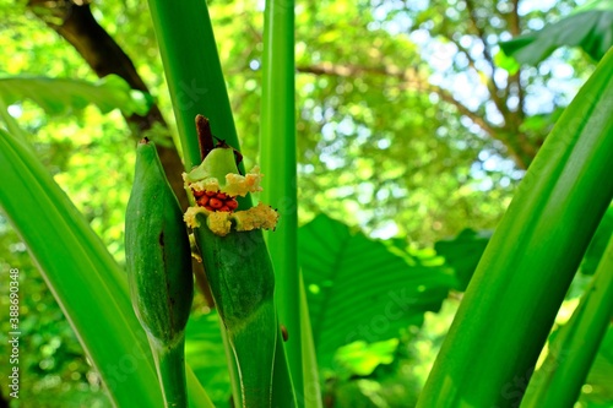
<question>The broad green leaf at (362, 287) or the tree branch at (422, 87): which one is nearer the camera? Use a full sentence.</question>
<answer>Of the broad green leaf at (362, 287) and the tree branch at (422, 87), the shallower in depth is the broad green leaf.</answer>
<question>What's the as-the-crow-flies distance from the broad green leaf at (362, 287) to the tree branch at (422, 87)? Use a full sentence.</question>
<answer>A straight line from the broad green leaf at (362, 287) to the tree branch at (422, 87) would be 2.86 meters long.</answer>
